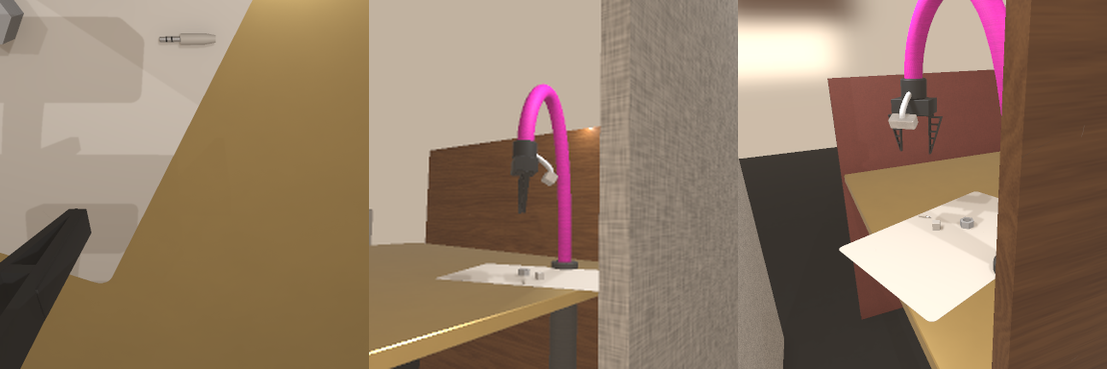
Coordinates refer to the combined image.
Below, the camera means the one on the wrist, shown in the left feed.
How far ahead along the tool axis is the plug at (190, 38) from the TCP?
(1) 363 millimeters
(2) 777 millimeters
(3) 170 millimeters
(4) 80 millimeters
3
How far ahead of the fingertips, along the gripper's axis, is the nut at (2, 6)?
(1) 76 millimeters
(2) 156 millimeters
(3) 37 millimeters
2
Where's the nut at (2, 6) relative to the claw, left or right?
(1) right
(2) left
2
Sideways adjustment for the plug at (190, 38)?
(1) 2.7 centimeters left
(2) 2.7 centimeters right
1
